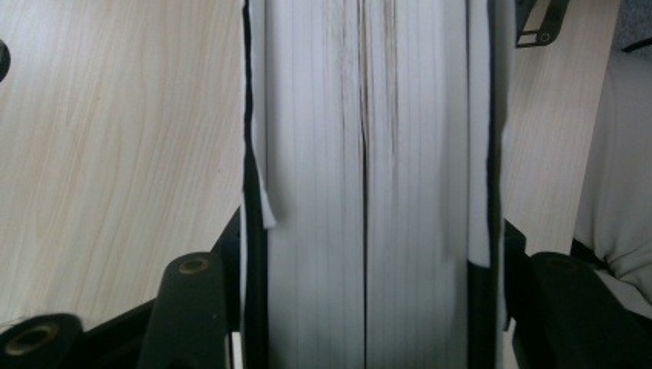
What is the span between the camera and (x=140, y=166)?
0.915 ft

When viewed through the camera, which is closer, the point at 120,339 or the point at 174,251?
the point at 120,339

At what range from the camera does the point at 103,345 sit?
0.06m

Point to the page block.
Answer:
[369, 154]

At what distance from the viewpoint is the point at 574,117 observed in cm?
25.7

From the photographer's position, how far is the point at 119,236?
276 mm

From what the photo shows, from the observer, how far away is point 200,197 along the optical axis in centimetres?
27.4

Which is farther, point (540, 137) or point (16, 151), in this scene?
point (16, 151)

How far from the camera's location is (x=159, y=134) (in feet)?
0.92

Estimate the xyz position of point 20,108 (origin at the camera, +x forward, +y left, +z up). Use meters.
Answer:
(0.292, 0.269, 0.067)

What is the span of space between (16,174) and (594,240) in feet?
1.90

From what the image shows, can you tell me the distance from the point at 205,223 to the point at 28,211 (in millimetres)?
158

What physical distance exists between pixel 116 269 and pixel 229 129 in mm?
150

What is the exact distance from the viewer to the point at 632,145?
0.32 meters

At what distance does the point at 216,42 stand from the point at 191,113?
6.4 centimetres

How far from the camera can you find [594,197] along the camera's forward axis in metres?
0.34

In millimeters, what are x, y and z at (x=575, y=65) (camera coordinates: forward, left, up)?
(260, -196, 94)

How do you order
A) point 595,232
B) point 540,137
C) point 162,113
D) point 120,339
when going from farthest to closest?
1. point 595,232
2. point 162,113
3. point 540,137
4. point 120,339
